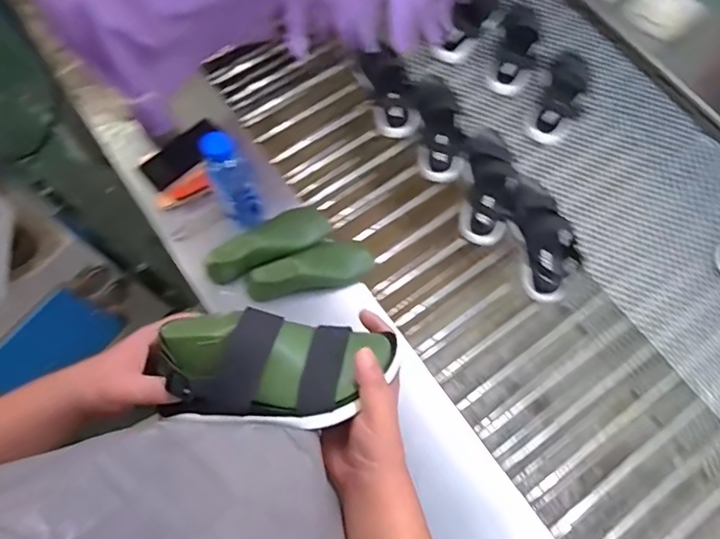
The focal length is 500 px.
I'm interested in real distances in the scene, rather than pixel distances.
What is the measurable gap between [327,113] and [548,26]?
512 mm

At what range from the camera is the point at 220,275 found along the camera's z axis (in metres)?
0.820

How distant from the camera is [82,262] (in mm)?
1089

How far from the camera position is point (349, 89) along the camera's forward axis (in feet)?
3.421

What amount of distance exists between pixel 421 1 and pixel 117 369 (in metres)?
0.813

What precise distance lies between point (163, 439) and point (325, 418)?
13.5 cm

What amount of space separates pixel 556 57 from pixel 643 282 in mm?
490

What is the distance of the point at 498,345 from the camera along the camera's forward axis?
106.8 centimetres

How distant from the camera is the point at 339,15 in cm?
89.3

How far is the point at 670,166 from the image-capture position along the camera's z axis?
3.146 feet

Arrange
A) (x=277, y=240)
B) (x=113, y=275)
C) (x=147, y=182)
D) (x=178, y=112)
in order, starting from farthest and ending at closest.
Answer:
(x=113, y=275) → (x=178, y=112) → (x=147, y=182) → (x=277, y=240)

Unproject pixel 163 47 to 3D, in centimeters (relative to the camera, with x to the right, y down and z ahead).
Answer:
(-29.2, -33.2, 75.7)

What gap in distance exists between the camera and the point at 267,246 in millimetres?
818

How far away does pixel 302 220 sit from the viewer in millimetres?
878

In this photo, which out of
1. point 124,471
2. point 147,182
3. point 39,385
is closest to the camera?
point 124,471

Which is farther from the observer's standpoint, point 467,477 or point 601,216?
point 601,216

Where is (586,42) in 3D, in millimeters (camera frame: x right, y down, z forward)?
(478, -478, 1041)

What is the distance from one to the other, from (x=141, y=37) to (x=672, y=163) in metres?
0.957

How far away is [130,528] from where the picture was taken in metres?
0.264

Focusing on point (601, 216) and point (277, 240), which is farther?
point (601, 216)

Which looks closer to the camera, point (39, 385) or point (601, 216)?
point (39, 385)

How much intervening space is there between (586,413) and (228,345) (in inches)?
32.65

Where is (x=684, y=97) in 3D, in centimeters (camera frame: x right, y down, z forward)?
(67.8, -36.1, 102.7)
